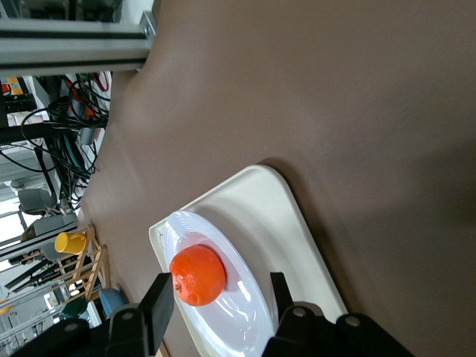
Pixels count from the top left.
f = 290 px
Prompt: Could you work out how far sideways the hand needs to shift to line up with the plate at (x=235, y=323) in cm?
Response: 0.7 centimeters to the right.

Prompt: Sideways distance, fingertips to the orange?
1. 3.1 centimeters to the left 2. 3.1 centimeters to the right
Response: 1

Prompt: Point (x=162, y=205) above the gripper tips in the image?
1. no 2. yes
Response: 2

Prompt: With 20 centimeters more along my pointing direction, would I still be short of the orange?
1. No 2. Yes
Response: 1

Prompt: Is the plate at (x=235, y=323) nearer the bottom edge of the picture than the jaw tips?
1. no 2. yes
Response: 2

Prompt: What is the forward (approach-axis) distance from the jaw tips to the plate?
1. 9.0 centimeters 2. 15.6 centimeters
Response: 2

